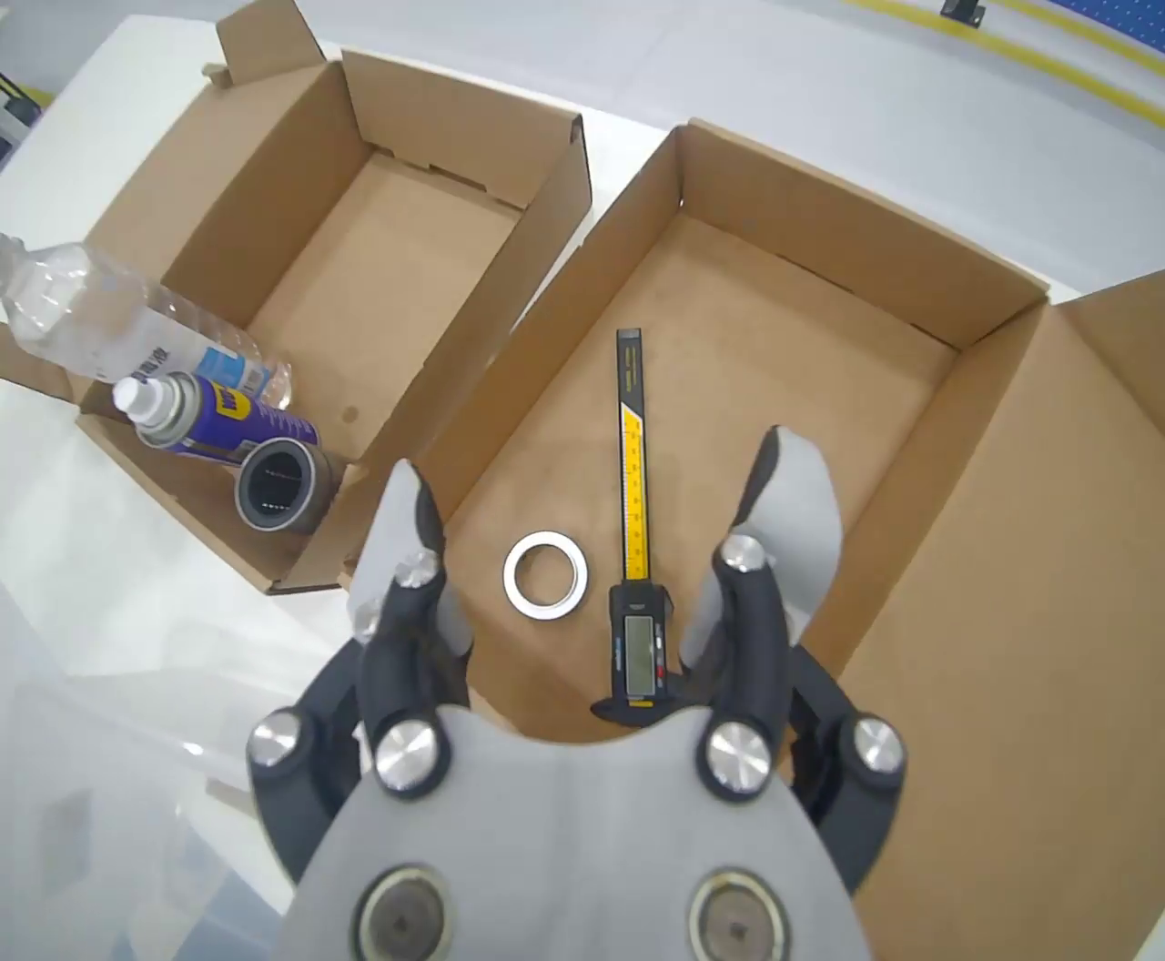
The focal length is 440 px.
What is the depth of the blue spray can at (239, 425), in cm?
23.3
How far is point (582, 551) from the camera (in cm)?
26.1
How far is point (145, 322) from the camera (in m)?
0.213
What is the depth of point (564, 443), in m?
0.281
